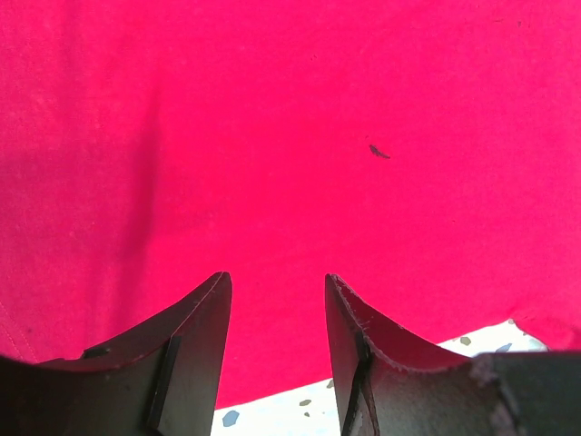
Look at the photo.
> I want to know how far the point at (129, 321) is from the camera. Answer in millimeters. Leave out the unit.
232
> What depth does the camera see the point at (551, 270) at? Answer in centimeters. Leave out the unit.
31.9
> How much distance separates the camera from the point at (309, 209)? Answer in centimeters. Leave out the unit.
24.6
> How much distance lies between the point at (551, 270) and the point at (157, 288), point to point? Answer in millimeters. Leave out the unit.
336
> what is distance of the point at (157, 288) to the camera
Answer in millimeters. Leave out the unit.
232
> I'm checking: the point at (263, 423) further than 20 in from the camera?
no
